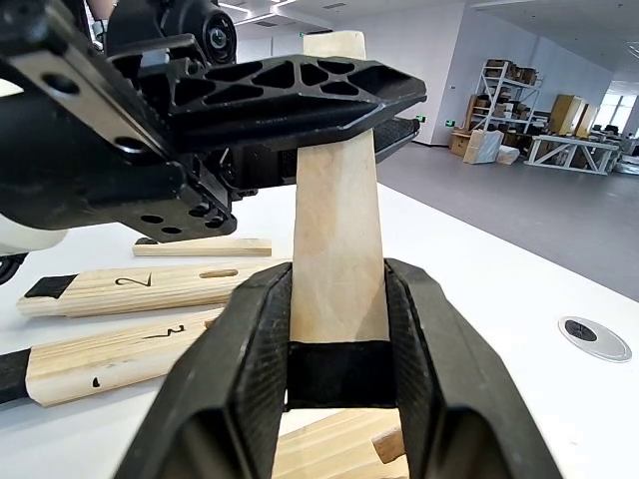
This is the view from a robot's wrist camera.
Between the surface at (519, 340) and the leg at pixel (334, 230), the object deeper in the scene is the surface at (519, 340).
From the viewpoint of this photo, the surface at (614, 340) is 287 mm away.
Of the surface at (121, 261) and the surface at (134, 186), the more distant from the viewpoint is the surface at (121, 261).
